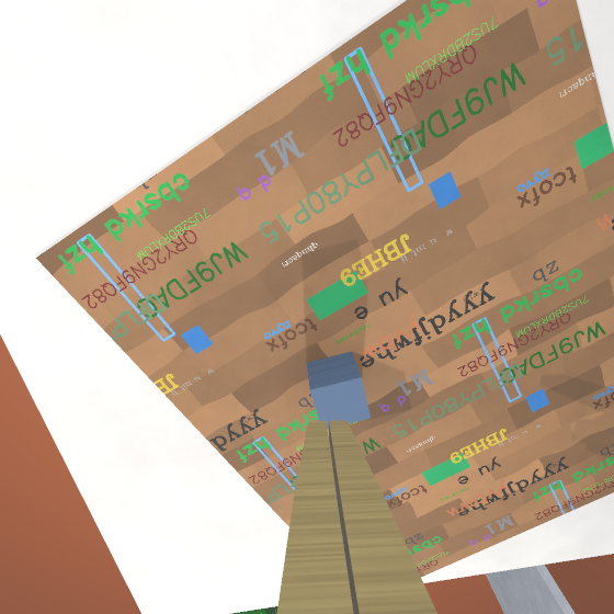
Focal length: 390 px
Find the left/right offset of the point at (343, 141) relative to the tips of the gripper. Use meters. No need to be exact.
0.02 meters right
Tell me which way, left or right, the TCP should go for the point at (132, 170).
Left
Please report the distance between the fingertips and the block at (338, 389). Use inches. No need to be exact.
5 inches
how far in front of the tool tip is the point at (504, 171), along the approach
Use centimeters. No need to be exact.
14 centimeters
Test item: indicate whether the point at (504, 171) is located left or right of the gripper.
Right
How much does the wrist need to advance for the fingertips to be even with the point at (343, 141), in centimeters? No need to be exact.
14 centimeters
